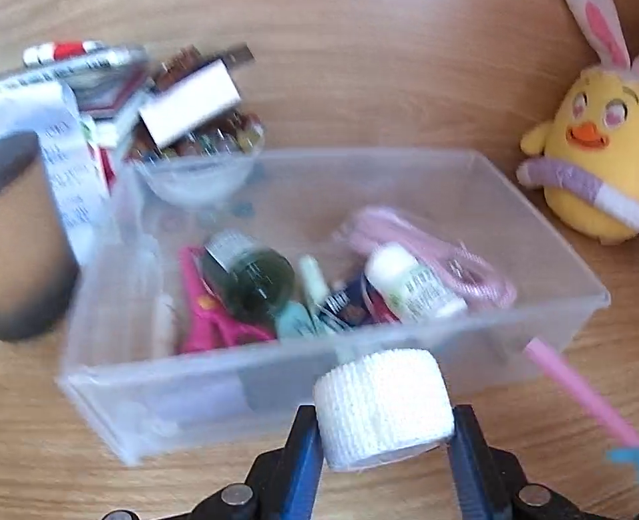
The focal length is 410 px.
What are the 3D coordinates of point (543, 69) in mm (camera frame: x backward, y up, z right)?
(-359, 214, 225)

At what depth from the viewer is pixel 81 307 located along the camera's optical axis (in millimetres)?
151

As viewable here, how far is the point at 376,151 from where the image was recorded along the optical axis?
0.275m

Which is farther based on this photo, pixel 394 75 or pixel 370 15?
pixel 394 75

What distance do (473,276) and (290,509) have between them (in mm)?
180

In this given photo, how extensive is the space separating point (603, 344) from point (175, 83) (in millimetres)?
364

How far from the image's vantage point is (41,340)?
0.750 ft

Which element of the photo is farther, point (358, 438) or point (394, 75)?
point (394, 75)

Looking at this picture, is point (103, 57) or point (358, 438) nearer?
point (358, 438)

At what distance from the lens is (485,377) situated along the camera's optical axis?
0.202 metres

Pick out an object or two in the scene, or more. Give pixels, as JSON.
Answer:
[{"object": "clear plastic bin", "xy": [547, 230]}]

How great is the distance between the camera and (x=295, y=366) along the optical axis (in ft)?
0.490

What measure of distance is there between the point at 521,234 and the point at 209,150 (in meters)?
0.233

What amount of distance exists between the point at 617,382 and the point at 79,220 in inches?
16.33

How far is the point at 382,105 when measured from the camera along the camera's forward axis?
379mm

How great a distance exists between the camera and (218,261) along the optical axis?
22.0cm

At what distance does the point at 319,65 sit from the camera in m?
0.348

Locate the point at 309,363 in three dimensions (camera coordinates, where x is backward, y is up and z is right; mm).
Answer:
(-151, -39, -4)
